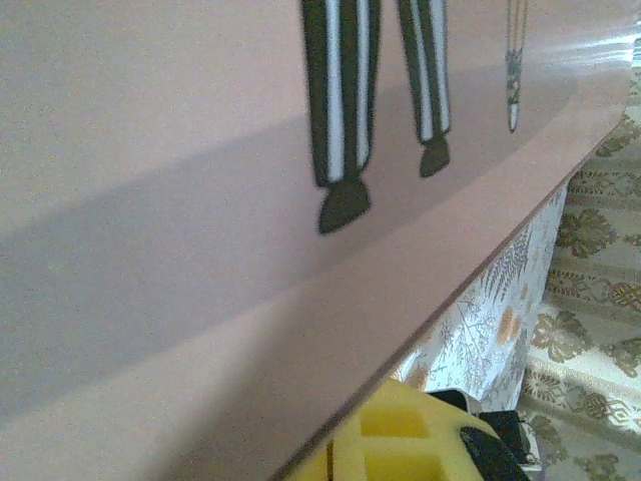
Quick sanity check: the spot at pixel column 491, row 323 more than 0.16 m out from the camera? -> Yep
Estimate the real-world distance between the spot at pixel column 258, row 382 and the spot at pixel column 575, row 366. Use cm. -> Roughly 57.7 cm.
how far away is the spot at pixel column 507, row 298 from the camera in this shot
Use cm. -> 37.0 cm from the camera.
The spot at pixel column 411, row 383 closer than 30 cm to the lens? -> Yep
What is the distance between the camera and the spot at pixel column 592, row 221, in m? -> 0.517 m.
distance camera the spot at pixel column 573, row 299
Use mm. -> That's 513 mm.
